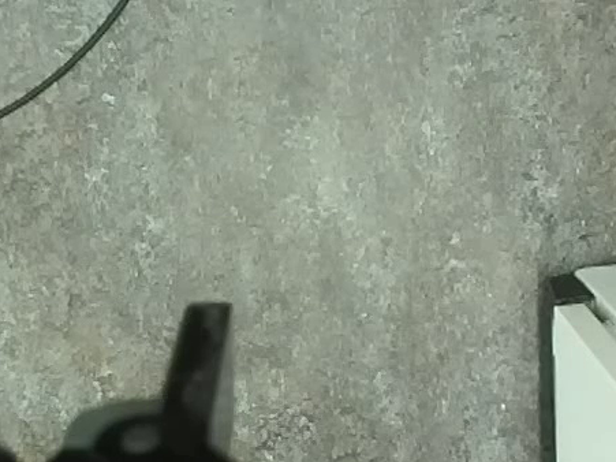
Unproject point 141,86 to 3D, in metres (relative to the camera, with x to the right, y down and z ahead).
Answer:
(-0.213, -0.185, 1.273)

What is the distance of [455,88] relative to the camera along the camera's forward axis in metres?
1.28

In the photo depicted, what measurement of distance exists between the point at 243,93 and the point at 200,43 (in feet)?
0.28

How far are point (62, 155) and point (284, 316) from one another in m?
0.37

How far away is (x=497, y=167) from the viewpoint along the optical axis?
4.320 feet

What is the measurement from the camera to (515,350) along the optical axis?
4.604 ft

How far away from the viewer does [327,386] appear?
142.0 centimetres

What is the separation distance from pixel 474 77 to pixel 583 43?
14.3 centimetres

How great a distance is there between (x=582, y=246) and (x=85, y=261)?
67.1cm

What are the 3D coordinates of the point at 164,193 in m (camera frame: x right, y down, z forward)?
(-0.190, -0.050, 1.320)

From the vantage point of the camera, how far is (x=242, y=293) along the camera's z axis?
4.495 feet

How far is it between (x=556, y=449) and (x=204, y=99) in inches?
26.37

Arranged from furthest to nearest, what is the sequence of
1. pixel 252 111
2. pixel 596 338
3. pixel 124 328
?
1. pixel 124 328
2. pixel 252 111
3. pixel 596 338

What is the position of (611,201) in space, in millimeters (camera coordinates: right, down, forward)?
(403, -40, 1333)

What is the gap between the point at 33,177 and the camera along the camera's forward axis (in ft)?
4.29

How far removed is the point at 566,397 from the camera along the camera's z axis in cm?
129.0

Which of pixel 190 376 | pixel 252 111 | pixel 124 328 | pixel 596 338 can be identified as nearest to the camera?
pixel 190 376

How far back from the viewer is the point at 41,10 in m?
1.24

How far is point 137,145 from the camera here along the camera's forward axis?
4.261 ft

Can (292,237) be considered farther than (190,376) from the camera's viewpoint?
Yes

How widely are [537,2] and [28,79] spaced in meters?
0.65
